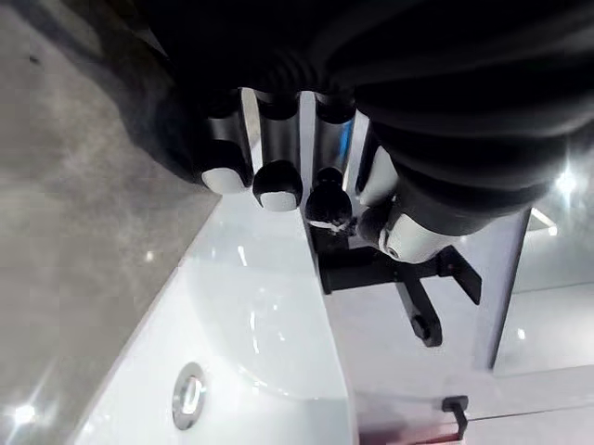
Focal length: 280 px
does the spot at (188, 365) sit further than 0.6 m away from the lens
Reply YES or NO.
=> NO
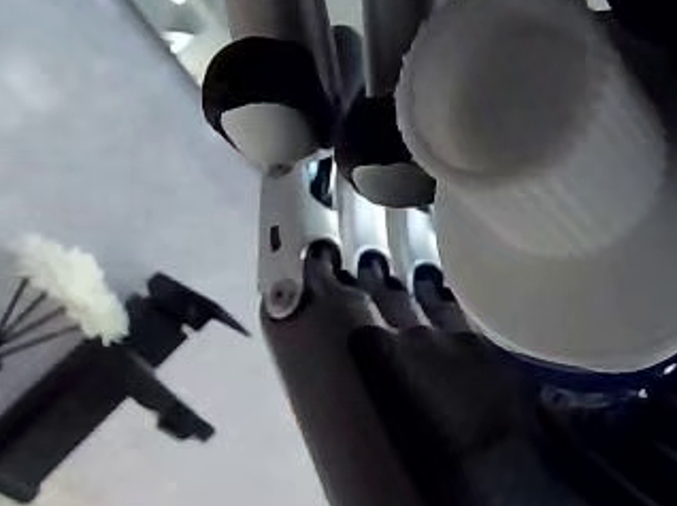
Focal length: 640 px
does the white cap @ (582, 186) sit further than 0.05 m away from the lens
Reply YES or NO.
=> YES
